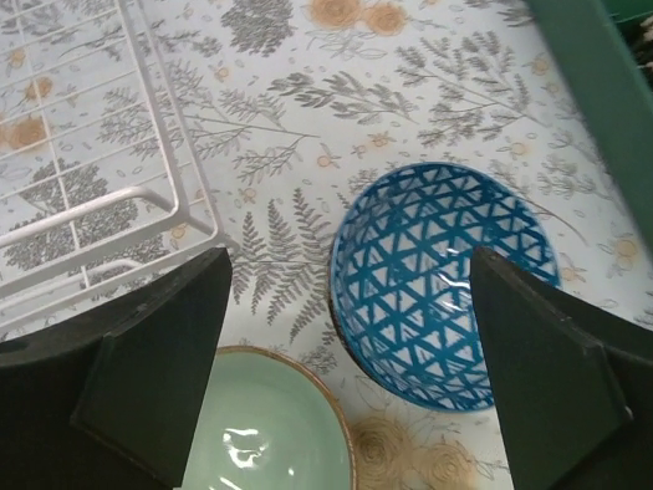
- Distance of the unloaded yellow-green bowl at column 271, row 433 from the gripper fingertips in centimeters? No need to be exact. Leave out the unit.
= 17
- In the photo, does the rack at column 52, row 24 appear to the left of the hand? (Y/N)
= Y
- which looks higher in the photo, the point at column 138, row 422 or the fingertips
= the fingertips
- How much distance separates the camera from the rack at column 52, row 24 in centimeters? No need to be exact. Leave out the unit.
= 39
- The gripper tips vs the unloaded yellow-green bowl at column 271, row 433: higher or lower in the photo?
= higher
